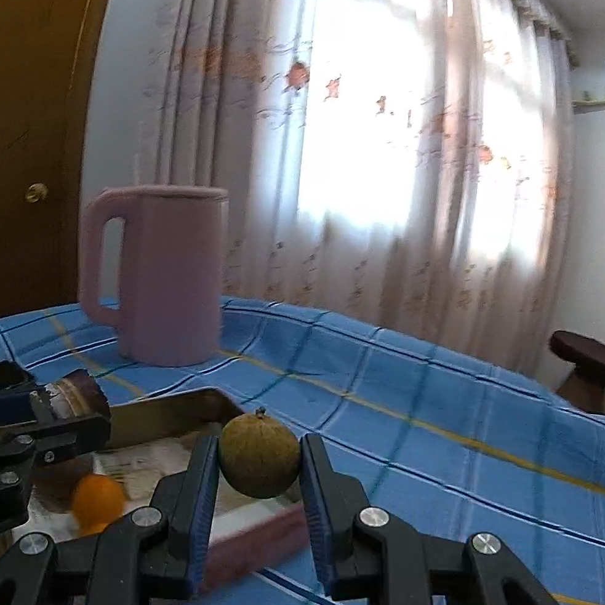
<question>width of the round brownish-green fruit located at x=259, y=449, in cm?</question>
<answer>approximately 2.7 centimetres</answer>
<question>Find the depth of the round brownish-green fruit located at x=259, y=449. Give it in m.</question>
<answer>approximately 0.105 metres</answer>
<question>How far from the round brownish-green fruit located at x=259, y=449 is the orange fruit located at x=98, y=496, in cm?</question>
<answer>approximately 15.4 centimetres</answer>
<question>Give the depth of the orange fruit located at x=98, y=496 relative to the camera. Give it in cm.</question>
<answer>approximately 20.6 centimetres</answer>
